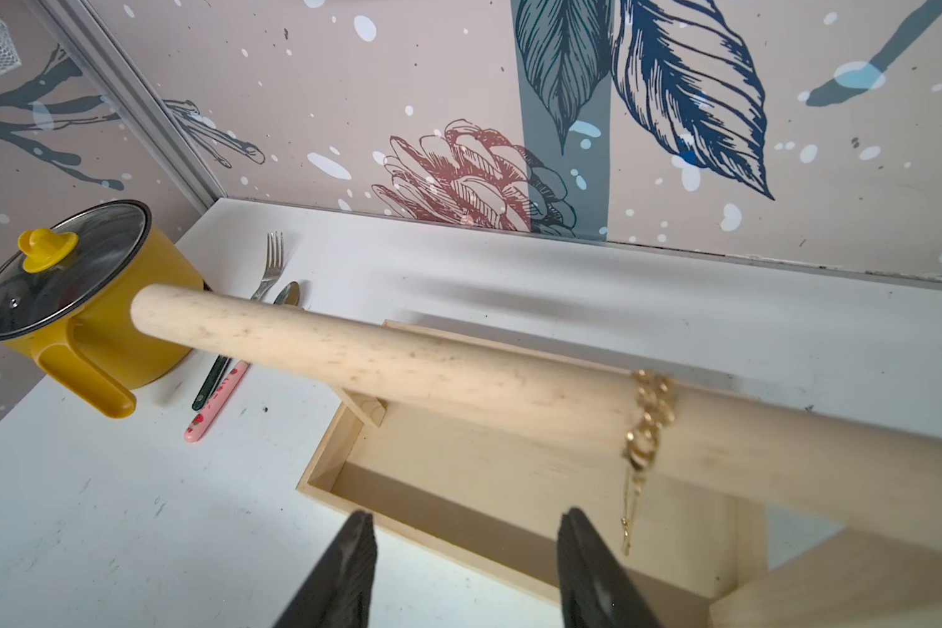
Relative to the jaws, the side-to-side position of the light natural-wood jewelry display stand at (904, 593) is 9.8 centimeters right.
